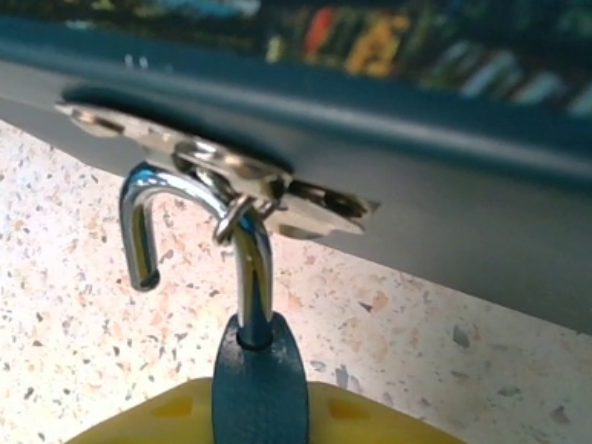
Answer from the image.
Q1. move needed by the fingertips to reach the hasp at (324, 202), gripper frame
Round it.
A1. right by 1 cm, up by 4 cm, back by 1 cm

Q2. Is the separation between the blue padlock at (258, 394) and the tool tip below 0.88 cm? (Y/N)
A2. N

